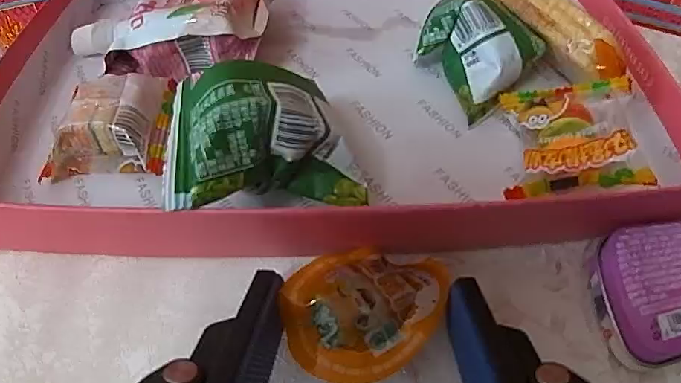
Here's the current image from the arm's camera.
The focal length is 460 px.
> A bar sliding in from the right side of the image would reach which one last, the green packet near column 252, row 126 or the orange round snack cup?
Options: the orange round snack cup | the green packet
the green packet
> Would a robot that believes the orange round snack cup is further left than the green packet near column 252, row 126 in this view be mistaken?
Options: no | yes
yes
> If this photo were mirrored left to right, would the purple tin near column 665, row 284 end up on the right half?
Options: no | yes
no
